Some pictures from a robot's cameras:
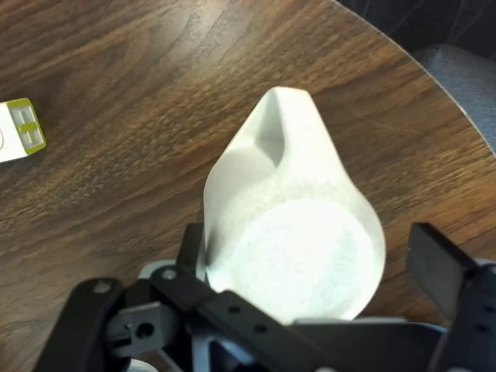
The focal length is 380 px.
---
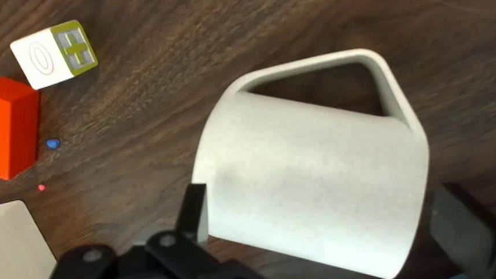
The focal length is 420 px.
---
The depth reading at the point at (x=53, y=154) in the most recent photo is 12.5 in.
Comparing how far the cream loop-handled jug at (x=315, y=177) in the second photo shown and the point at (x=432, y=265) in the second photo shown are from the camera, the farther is the point at (x=432, y=265) in the second photo shown.
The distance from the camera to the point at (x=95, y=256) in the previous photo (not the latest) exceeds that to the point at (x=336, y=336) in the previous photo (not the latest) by 6.6 in.
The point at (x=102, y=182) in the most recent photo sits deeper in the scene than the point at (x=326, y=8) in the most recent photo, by 3.3 in.
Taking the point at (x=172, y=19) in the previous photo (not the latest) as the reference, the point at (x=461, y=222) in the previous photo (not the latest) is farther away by 2.4 in.
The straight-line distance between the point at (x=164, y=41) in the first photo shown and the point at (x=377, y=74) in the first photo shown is 5.4 in.
